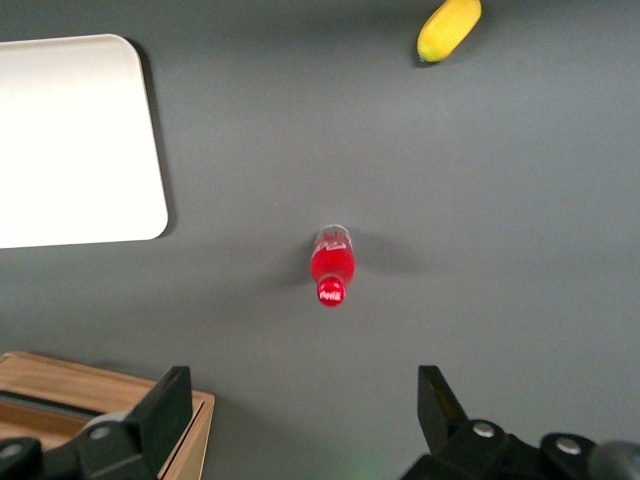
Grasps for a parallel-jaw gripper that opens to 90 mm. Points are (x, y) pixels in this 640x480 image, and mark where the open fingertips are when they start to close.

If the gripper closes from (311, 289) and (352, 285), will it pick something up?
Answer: Yes

